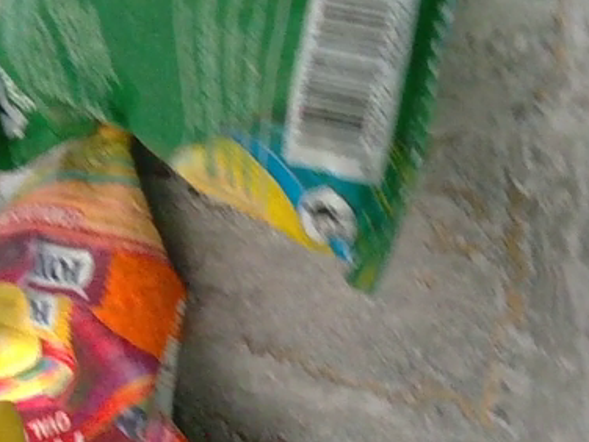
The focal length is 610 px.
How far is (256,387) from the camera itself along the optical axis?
0.183 metres

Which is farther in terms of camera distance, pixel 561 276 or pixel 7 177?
pixel 7 177

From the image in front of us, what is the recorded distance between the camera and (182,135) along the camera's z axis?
0.122 m

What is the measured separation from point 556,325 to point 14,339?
153 millimetres

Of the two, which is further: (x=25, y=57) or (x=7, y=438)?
(x=25, y=57)

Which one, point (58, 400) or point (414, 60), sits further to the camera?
point (58, 400)

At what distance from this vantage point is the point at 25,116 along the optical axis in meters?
0.168

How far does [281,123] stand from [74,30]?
52 mm

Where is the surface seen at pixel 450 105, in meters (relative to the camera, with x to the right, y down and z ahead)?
(0.034, -0.025, 0.132)

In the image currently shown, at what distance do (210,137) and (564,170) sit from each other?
7.0 cm

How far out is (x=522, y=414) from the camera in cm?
13.4

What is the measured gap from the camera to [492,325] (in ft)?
0.443

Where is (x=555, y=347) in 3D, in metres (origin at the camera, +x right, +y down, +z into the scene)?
(0.055, 0.026, 0.128)

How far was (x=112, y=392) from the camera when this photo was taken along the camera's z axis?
174 millimetres

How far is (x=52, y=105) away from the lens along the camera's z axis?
142 millimetres

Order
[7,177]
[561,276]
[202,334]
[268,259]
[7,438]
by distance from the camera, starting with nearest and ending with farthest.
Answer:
[7,438] → [561,276] → [268,259] → [202,334] → [7,177]

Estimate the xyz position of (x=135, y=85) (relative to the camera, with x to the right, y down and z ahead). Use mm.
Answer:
(-32, -27, 123)

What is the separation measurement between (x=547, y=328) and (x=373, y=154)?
2.28 inches

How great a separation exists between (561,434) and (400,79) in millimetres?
85

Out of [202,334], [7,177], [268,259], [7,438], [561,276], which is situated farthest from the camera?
[7,177]

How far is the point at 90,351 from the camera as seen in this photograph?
0.575ft

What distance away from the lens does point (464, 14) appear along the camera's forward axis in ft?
0.415
